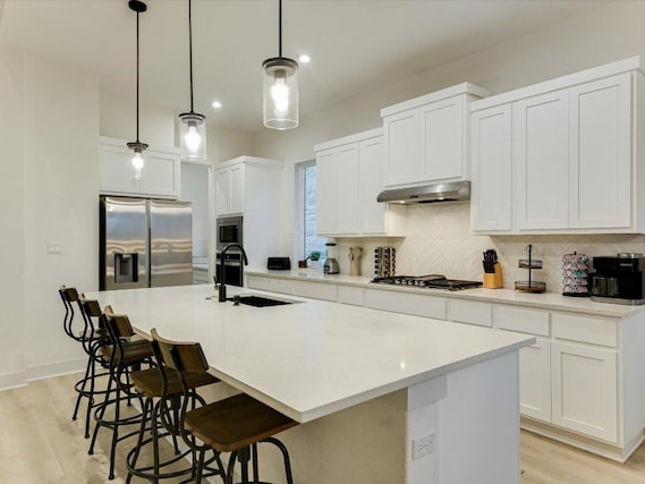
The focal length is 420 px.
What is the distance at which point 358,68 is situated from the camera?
416 cm

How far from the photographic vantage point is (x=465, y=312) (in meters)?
3.14

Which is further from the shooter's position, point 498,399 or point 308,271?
point 308,271

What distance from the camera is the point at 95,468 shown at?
2474 millimetres

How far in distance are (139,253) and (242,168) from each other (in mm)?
1779

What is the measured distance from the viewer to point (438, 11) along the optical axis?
3.10 metres

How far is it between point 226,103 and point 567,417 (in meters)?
4.69

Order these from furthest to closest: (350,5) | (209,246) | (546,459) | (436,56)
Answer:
1. (209,246)
2. (436,56)
3. (350,5)
4. (546,459)

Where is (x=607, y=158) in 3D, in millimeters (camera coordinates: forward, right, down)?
(2679, 1799, -530)

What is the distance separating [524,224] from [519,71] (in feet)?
4.35

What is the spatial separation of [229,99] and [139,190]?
1.51 metres

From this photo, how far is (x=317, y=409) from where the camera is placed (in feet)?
3.36

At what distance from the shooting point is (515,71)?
3.50 m

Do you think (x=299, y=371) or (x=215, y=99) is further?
(x=215, y=99)

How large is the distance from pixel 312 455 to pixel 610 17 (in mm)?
3432

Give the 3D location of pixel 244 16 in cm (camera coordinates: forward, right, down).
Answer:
(322, -59, -171)

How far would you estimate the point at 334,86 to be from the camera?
15.2 ft

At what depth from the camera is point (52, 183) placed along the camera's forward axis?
4.23m

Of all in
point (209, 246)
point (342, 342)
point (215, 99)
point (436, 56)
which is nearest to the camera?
point (342, 342)

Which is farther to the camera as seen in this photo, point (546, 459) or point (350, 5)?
point (350, 5)

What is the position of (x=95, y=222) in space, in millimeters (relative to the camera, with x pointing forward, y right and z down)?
(4472, -2389, -202)

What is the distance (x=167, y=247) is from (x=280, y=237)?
1682 millimetres

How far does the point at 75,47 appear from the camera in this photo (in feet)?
12.5
